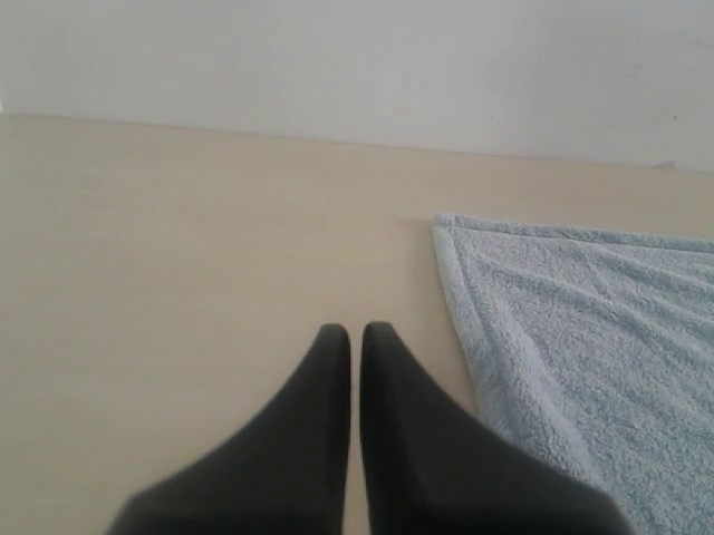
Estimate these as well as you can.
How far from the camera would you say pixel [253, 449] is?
roughly 68 mm
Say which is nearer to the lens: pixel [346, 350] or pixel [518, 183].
pixel [346, 350]
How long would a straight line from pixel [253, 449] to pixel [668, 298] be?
roughly 451 mm
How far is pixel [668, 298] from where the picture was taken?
roughly 436 mm
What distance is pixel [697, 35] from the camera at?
roughly 579 mm
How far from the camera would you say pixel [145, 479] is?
roughly 287 mm
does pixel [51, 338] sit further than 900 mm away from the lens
no
